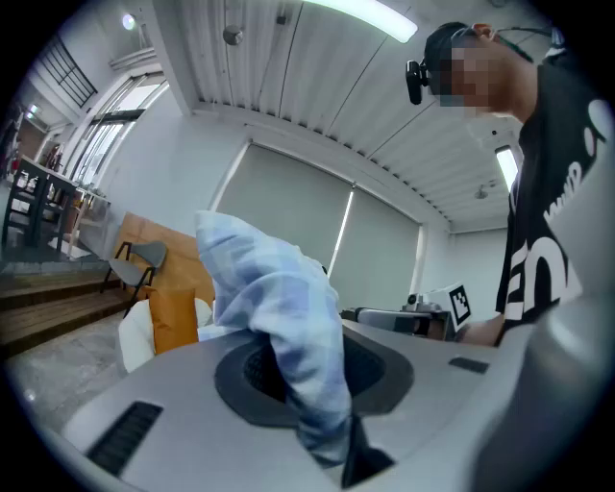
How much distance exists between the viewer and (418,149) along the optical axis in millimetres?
1436

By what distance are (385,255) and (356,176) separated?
54.66 inches

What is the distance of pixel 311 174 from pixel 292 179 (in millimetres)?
312

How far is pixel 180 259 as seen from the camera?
1.297 metres

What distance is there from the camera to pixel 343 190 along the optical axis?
2170mm

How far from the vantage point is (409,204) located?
7.443ft

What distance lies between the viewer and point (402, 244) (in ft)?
7.950

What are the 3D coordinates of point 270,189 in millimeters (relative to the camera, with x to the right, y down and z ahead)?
(-529, -777, 1879)

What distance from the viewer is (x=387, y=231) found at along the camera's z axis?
2346 millimetres

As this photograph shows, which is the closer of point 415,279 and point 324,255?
point 324,255

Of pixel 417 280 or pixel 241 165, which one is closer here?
pixel 241 165

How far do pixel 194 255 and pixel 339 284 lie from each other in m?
1.907

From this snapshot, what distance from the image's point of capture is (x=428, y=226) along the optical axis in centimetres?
243.4

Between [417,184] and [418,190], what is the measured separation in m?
0.196

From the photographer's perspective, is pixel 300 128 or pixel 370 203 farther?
pixel 370 203

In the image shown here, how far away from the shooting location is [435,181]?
1.787 metres

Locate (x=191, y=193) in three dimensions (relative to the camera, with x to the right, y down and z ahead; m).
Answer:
(-1.414, -0.636, 1.412)

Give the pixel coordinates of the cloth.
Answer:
[278,308]
